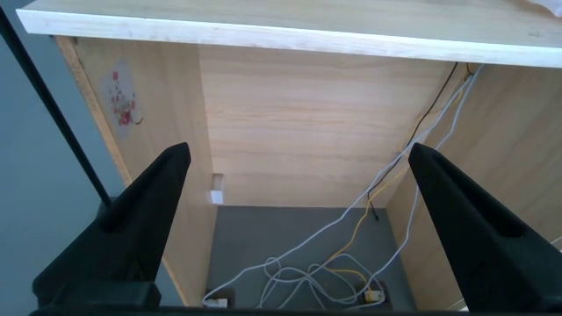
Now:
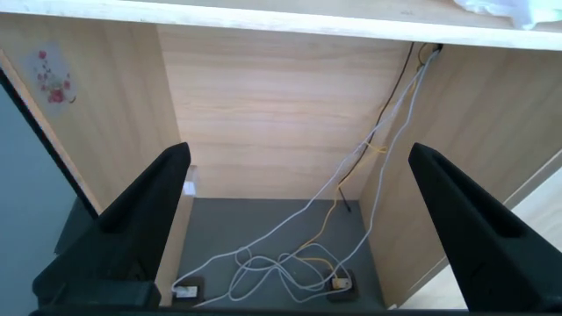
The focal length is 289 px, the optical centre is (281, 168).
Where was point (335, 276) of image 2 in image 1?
[369, 289]
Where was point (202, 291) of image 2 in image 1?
[232, 304]
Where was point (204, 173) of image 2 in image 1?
[232, 181]
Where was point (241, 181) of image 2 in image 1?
[269, 190]
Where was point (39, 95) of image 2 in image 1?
[113, 118]
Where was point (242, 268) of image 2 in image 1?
[272, 279]
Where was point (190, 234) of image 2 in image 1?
[218, 245]
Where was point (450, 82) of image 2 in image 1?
[505, 94]
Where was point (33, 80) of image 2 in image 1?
[108, 103]
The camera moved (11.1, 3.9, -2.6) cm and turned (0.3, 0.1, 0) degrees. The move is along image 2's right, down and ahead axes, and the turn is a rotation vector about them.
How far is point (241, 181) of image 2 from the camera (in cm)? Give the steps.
In image 1: (269, 190)
Lens distortion: small
Corrected for the turn = (269, 190) rotated by (-0.3, -0.1, 0) degrees = (268, 192)
Disparity in x = 268 - 241 = 27 px
Pixels from centre = 268 - 281 = -13 px
Depth = (focal length * move right - pixels from centre * move ahead) / disparity = (289 * 11.1 - (-13) * (-2.6)) / 27 = (3207.9 - 33.8) / 27 = 3174.1 / 27 = 117.6 cm
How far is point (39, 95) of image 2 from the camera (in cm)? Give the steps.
In image 1: (113, 118)
Lens distortion: small
Corrected for the turn = (113, 118) rotated by (-0.3, -0.1, 0) degrees = (112, 120)
Disparity in x = 112 - 39 = 73 px
Pixels from centre = 112 - 281 = -169 px
Depth = (focal length * move right - pixels from centre * move ahead) / disparity = (289 * 11.1 - (-169) * (-2.6)) / 73 = (3207.9 - 439.4) / 73 = 2768.5 / 73 = 37.9 cm
